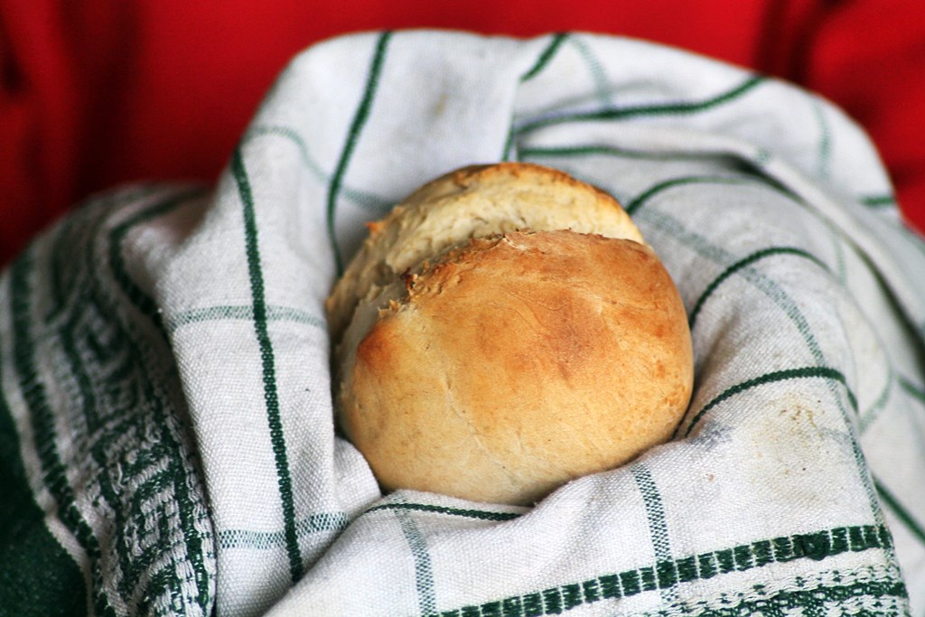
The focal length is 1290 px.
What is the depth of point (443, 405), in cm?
33.6
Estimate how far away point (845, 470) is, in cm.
33.8
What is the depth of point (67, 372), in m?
0.43
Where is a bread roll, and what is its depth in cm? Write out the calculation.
Position in the image: (508, 339)
Edges: (336, 363), (683, 313)
Apparent size = sqrt((683 - 336)^2 + (363 - 313)^2) = 351 px
Real size: about 9.3 cm
Distance = focal length * real size / apparent size = 1290 * 9.3 / 351 = 34.2 cm
